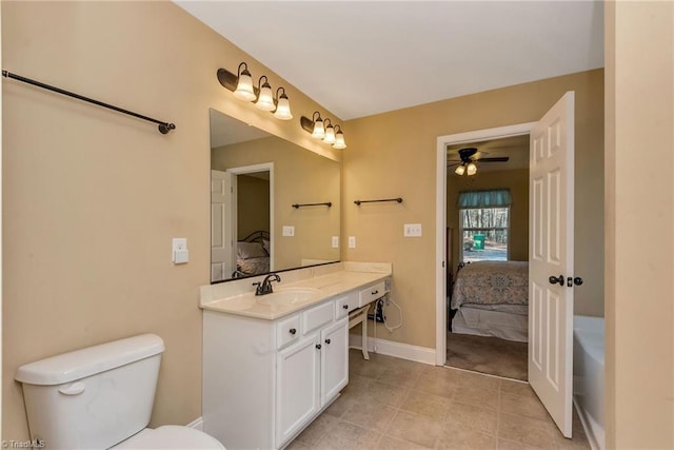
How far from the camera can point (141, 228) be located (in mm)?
1450

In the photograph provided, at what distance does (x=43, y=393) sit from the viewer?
1.05 meters

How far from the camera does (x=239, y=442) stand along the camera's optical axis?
5.12 feet

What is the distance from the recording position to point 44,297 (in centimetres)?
115

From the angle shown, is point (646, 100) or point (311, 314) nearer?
point (646, 100)

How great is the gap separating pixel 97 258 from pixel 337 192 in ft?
7.09

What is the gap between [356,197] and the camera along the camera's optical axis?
3.14 m

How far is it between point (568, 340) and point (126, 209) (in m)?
2.42

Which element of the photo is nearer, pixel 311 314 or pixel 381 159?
pixel 311 314

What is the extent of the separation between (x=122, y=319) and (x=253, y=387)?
680mm

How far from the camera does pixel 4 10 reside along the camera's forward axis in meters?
1.05

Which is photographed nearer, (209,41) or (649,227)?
(649,227)

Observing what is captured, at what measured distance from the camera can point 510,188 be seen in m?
5.95

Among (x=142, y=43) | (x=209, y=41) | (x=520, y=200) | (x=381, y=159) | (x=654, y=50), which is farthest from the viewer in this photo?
(x=520, y=200)

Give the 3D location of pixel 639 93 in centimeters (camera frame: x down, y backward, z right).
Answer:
(-45, -104, 103)

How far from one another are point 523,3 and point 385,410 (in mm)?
2494

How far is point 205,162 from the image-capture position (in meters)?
1.75

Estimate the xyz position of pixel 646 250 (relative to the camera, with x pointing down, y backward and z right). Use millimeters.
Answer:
(85, -1035, 1043)

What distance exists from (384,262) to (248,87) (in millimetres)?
1923

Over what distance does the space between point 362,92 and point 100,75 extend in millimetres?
1820

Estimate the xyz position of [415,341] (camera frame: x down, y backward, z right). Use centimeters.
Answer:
(107, -282, 72)

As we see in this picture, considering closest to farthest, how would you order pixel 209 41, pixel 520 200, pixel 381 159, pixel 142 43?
pixel 142 43, pixel 209 41, pixel 381 159, pixel 520 200

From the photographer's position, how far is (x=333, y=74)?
229 centimetres
